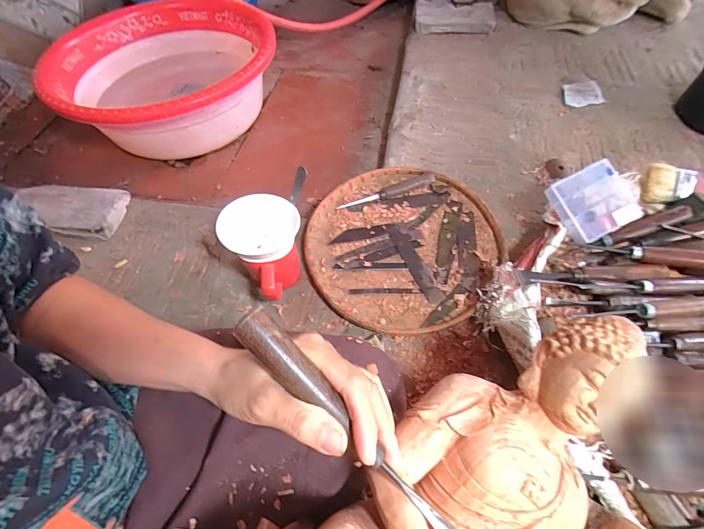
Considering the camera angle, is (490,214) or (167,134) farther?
(167,134)

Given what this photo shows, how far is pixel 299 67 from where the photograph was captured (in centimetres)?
96.1

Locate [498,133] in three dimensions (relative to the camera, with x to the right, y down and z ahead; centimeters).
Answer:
(29.1, -25.9, 67.1)

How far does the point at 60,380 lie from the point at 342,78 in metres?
0.932

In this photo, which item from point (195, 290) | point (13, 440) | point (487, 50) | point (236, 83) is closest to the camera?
point (13, 440)

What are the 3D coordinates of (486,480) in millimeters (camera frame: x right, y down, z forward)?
(86, 137, 215)

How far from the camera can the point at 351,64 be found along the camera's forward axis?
979 mm

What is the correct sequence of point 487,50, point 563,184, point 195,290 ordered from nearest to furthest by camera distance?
1. point 563,184
2. point 195,290
3. point 487,50

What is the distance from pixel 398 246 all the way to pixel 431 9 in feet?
2.632

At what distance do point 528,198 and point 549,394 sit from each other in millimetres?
424

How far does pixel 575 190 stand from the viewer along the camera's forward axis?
447mm

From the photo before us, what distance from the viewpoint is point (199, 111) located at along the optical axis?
63.0 cm

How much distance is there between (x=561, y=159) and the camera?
61.2cm

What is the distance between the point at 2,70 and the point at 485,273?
4.104ft

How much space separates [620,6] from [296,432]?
45.05 inches

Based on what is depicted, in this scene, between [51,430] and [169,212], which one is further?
[169,212]

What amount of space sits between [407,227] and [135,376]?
0.414m

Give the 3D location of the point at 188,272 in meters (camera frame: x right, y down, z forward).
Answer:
(-0.251, 0.013, 0.520)

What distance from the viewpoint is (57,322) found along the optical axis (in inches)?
10.42

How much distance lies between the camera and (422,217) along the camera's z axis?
1.837 ft

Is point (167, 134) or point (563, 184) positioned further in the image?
point (167, 134)

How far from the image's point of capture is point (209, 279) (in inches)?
20.27

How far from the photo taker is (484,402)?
243mm
